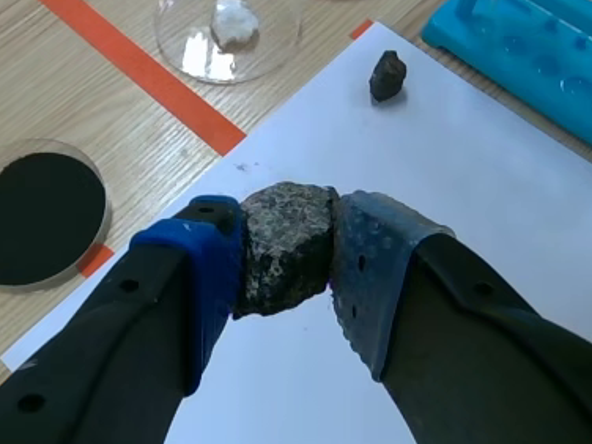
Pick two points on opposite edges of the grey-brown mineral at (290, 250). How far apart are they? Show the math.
Physical span ≈ 1.9 cm
Edges: (246, 248), (333, 253)
Span in the image = √((333 − 246)² + (253 − 248)²) = 87 px
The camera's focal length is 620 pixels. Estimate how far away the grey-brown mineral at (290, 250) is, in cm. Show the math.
Depth = focal length × physical span / span in the image = 620 × 1.9 / 87 = 13.5 cm
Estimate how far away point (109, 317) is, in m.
0.09
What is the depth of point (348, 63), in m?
0.38
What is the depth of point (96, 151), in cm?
35.8
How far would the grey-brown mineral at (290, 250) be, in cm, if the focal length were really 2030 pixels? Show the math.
Depth = focal length × physical span / span in the image = 2030 × 1.9 / 87 = 44.3 cm
